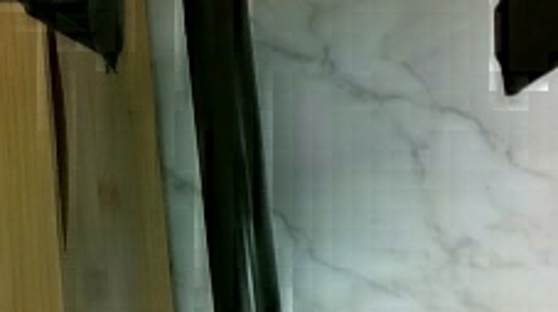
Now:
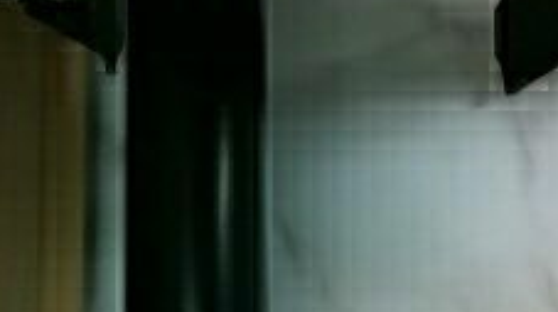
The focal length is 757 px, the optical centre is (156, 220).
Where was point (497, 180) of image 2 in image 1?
[402, 173]
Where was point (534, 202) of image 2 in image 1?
[424, 184]
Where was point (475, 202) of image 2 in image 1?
[391, 187]
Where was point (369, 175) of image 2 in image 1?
[329, 177]
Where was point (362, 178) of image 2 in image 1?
[325, 178]
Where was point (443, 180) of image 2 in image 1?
[371, 176]
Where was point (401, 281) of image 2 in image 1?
[353, 236]
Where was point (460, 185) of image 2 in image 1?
[381, 178]
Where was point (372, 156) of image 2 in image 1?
[329, 165]
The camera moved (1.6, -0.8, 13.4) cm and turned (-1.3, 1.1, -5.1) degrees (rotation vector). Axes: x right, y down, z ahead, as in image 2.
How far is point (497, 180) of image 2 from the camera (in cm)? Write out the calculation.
In image 1: (402, 173)
Lens distortion: small
With the camera's turn undone = (402, 173) rotated by (1.3, -1.1, 5.1) degrees = (390, 177)
Parallax in x = 390 − 497 = -107 px
Pixels from centre = 390 − 156 = 234 px
Depth = (focal length × move right − pixels from centre × move ahead) / parallax = (757 × 1.6 − 234 × 13.4) / (-107) = (1211.2 − 3135.6) / (-107) = -1924.4 / (-107) = 18.0 cm
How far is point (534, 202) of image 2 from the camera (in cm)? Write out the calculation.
In image 1: (424, 184)
Lens distortion: small
With the camera's turn undone = (424, 184) rotated by (1.3, -1.1, 5.1) degrees = (411, 190)
Parallax in x = 411 − 534 = -123 px
Pixels from centre = 411 − 156 = 255 px
Depth = (focal length × move right − pixels from centre × move ahead) / parallax = (757 × 1.6 − 255 × 13.4) / (-123) = (1211.2 − 3417) / (-123) = -2205.8 / (-123) = 17.9 cm
